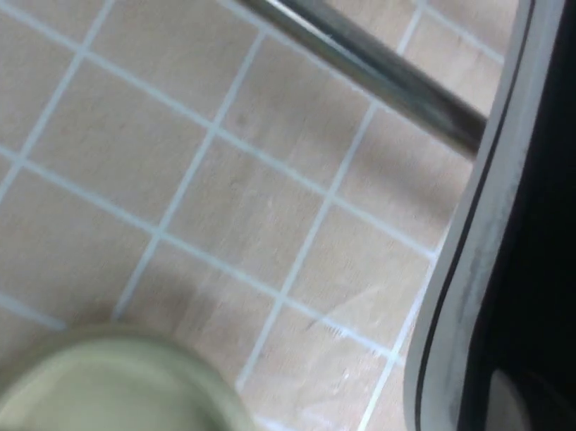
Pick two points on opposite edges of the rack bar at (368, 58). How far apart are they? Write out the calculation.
Actual size ≈ 1.2 cm
Edges: (353, 81), (380, 41)
Size in pixels = √((380 - 353)² + (81 - 41)²) = 48 px
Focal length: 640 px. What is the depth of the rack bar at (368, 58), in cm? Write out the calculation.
Distance from the camera = focal length × actual size / size in pixels = 640 × 1.2 / 48 = 16.0 cm
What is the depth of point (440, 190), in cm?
23.9
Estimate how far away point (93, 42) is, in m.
0.208
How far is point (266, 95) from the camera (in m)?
0.222
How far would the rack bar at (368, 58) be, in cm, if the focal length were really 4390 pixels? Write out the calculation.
Distance from the camera = focal length × actual size / size in pixels = 4390 × 1.2 / 48 = 109.8 cm
